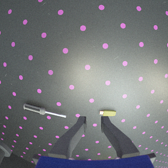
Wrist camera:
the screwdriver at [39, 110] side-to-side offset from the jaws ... Left 103 mm
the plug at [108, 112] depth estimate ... 209 mm
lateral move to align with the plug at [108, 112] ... Right 28 mm
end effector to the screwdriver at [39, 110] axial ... 45 mm
